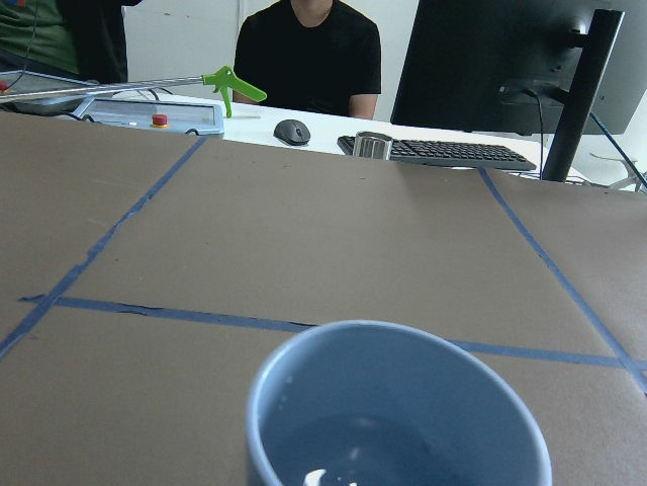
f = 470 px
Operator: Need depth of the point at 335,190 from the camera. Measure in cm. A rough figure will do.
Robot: 55
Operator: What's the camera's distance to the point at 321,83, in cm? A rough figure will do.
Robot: 147
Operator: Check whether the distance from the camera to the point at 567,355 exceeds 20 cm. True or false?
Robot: true
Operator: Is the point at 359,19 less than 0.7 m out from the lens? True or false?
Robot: false
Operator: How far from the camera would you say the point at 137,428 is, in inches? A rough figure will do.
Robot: 9
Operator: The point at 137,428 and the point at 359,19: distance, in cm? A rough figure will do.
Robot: 147
